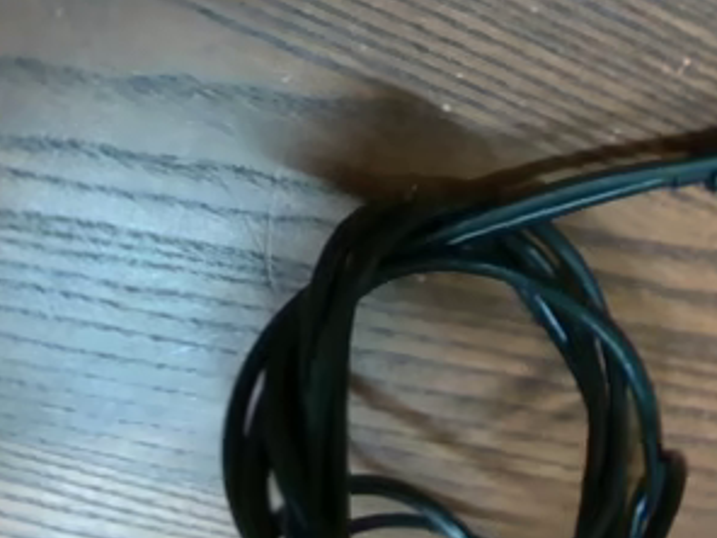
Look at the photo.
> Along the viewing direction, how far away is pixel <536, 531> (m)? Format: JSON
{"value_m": 0.227}
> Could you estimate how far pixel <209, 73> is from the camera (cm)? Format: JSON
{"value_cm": 15.4}
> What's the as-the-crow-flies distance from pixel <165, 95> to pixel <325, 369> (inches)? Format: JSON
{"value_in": 2.5}
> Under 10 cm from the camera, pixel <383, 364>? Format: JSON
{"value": false}
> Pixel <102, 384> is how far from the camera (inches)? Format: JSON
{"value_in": 7.5}
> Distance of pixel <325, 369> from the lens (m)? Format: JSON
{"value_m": 0.148}
